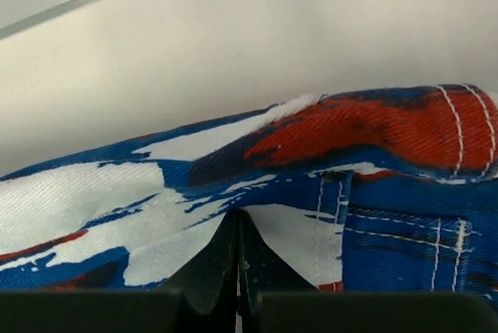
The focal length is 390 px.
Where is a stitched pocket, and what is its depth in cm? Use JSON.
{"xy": [394, 251], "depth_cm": 13.1}
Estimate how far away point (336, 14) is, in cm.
14.8
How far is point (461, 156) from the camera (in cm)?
10.9
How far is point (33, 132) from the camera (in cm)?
17.1
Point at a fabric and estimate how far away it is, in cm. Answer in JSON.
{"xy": [425, 187], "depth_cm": 12.5}
